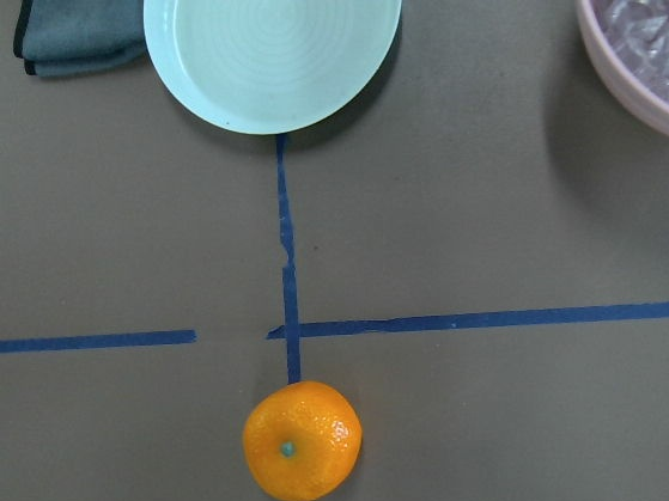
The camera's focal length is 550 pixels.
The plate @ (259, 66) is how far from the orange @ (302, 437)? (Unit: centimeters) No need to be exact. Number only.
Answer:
26
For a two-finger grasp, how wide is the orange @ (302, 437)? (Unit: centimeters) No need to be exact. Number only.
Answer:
7
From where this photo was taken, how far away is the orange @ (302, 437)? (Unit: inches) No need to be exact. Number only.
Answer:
13
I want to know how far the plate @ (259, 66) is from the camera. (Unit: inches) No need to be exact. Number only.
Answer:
16
